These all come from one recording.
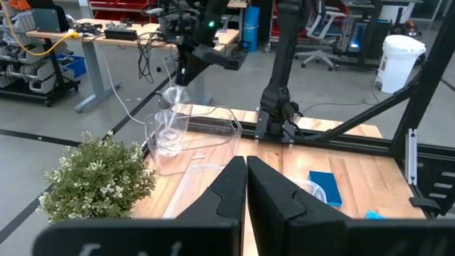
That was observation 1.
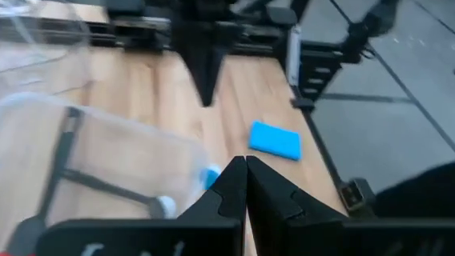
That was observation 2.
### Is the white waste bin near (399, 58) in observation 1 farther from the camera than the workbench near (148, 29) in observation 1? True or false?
true

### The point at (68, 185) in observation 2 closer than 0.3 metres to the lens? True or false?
false

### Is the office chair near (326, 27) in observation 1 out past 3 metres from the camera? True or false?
true

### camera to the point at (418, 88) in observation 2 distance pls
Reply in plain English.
2.5 metres or so.

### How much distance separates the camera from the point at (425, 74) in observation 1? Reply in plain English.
Somewhere near 0.6 metres.

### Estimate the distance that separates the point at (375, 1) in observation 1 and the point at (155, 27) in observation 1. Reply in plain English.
Roughly 2.9 metres.

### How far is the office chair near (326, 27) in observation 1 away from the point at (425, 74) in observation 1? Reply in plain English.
Around 3.3 metres, point to point.

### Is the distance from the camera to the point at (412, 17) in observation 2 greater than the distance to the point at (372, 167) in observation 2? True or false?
true

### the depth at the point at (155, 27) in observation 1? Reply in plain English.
Around 2.4 metres.

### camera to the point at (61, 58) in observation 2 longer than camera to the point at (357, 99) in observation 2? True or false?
false

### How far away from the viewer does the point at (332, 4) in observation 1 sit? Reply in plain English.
3.7 metres, roughly.

